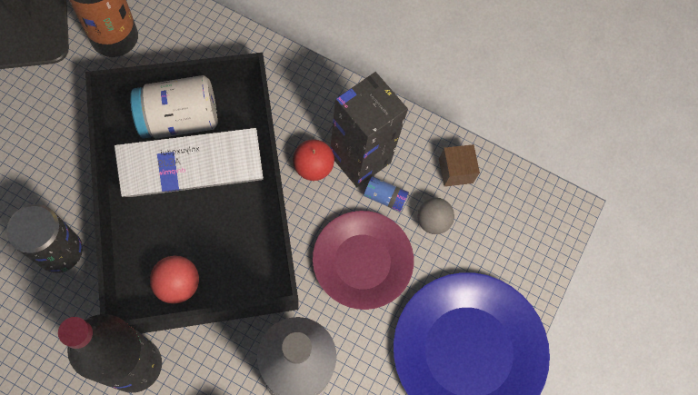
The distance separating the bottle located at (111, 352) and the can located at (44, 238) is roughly 22.2 cm.
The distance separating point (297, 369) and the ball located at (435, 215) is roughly 38.4 cm.
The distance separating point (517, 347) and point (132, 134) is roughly 65.7 cm.
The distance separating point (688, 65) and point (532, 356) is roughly 127.2 cm.
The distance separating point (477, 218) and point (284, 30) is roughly 100.6 cm.
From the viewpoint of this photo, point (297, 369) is 78.8 cm away.
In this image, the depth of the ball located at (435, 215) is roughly 109.1 cm.
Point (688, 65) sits 200.8 cm from the camera.
